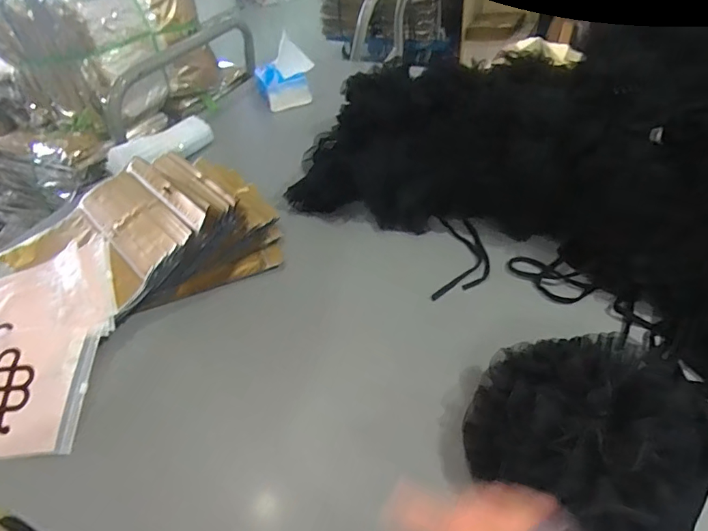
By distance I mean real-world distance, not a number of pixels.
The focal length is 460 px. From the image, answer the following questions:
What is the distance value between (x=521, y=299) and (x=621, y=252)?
0.13 m

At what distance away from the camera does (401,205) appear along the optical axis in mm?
698

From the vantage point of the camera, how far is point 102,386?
55.9cm

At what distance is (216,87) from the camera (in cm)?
115.9

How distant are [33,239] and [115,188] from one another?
5.93 inches

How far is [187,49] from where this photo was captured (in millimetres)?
1027

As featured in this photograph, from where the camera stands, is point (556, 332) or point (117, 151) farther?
point (117, 151)

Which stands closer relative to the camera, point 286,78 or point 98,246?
point 98,246

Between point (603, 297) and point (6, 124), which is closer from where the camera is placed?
point (603, 297)

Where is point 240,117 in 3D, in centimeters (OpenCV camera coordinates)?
(-26.8, -35.2, 109.1)

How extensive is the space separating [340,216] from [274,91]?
1.418 feet

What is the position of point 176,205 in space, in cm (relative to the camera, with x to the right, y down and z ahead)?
(-26.0, -8.8, 67.6)

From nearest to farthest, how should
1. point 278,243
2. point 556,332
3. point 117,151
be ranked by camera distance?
point 556,332, point 278,243, point 117,151

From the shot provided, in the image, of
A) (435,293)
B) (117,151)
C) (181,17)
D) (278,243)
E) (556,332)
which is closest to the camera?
(556,332)

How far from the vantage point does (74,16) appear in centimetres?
84.4

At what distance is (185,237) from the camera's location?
0.63 metres

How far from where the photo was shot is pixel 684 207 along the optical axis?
20.43 inches

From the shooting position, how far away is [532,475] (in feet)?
1.25

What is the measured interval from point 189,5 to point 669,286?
107.2cm

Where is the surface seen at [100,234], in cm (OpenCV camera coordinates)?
(-38.1, -4.7, 69.3)

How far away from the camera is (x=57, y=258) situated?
677 mm

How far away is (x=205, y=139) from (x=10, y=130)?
553mm

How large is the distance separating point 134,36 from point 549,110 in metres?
0.82
